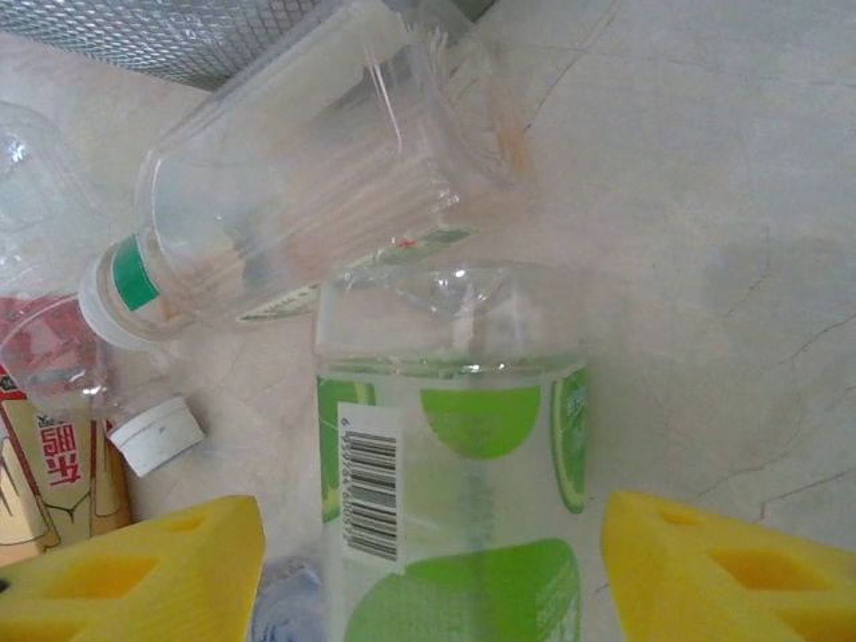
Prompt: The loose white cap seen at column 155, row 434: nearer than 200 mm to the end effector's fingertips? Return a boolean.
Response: True

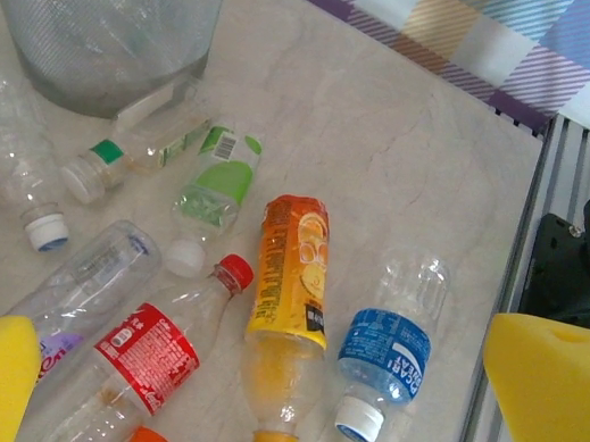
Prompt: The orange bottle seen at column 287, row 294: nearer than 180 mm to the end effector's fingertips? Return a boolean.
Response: False

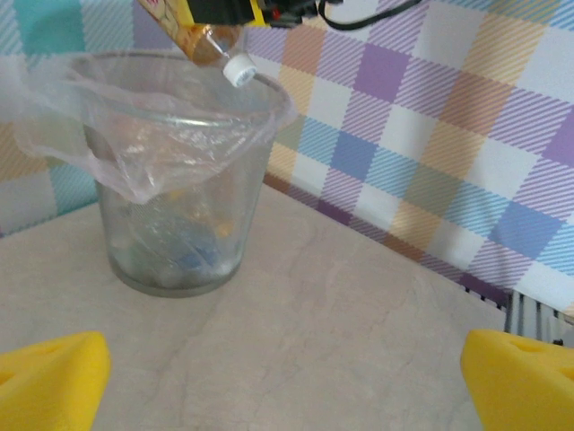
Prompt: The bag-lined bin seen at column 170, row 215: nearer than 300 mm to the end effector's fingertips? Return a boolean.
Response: False

